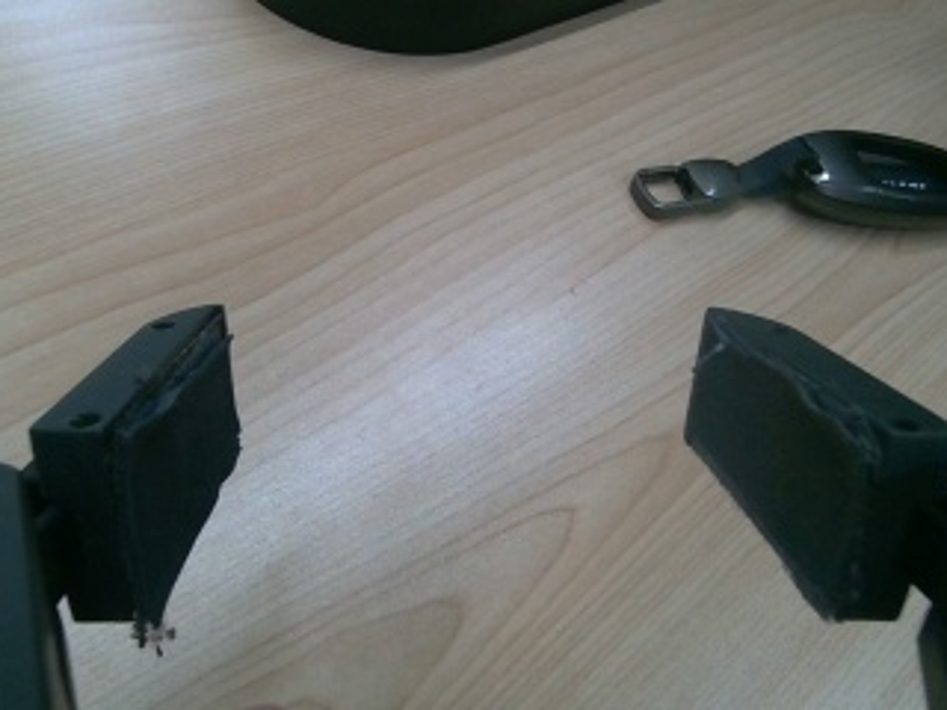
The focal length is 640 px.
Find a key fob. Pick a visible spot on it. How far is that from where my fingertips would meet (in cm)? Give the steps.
Where the fingertips would meet: pixel (451, 327), depth ≈ 10.8 cm
Key fob: pixel (865, 176), depth ≈ 23.6 cm
Forward = object depth - fingertip depth = 23.6 - 10.8 = 12.8 cm
Right of the fingertips ≈ 15.9 cm
Down from the fingertips ≈ -6.2 cm
Straight-line distance = sqrt(forward^2 + right^2 + down^2) = sqrt(12.8^2 + 15.9^2 + (-6.2)^2) = 21.3 cm
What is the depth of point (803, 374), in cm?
8.3
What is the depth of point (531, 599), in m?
0.156
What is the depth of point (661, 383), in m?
0.195
